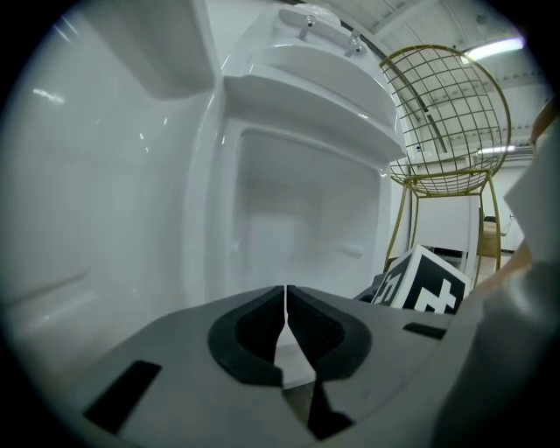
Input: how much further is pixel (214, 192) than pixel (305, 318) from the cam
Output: About 4.5 centimeters
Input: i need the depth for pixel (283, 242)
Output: About 31.7 centimeters
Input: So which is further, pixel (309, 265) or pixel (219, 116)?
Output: Pixel (309, 265)
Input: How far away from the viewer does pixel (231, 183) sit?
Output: About 12.8 centimeters
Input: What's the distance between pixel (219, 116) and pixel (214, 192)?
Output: About 8.0 centimeters
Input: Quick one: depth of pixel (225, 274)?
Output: About 12.9 centimeters
